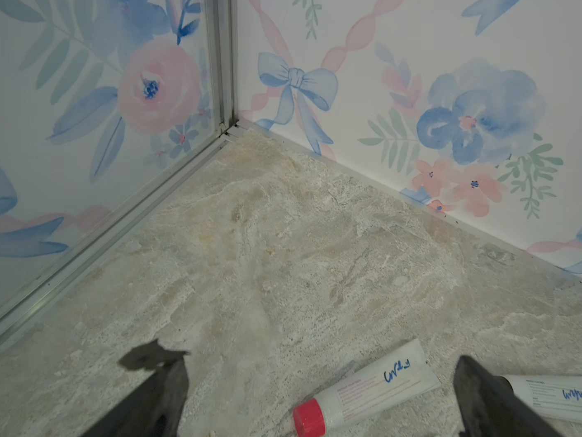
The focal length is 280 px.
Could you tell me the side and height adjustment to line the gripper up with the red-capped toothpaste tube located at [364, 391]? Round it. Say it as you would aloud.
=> Four centimetres to the right and seventeen centimetres down.
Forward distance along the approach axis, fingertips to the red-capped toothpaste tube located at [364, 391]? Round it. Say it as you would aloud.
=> Ten centimetres.
